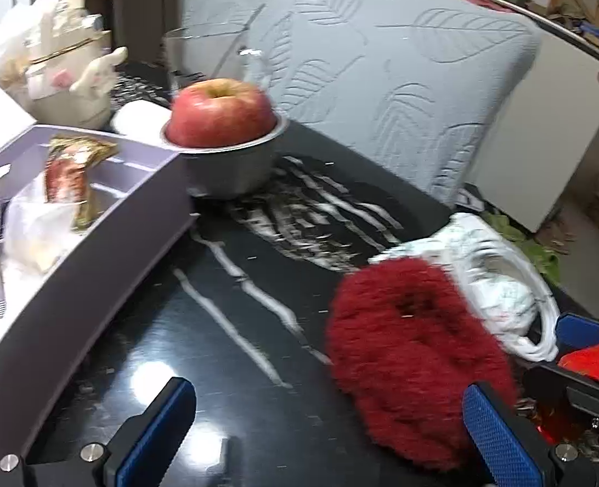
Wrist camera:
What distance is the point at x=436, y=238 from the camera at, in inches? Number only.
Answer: 6.4
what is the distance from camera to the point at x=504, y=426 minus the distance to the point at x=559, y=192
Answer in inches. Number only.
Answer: -39.3
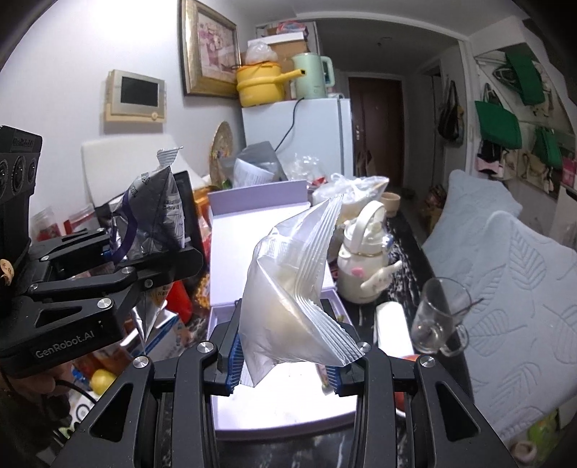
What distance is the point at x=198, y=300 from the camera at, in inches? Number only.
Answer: 15.5
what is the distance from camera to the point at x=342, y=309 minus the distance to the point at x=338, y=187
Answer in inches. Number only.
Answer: -4.7
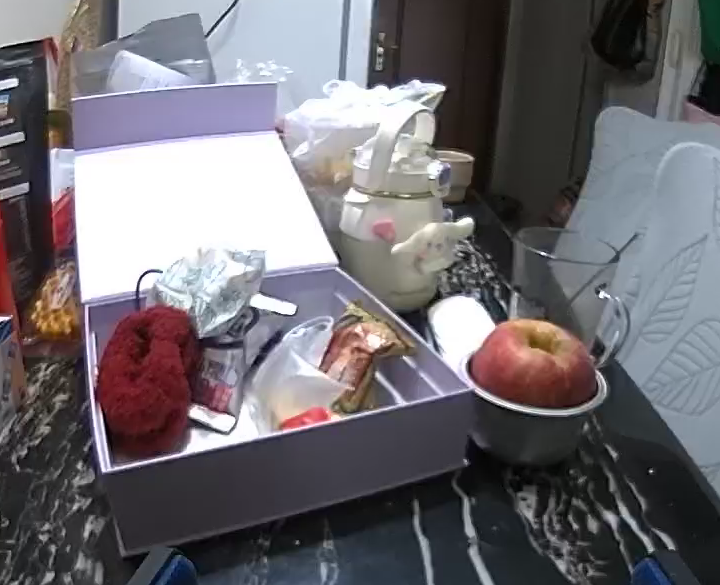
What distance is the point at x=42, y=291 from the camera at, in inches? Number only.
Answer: 18.8
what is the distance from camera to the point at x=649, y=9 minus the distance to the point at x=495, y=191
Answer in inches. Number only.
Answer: -75.6
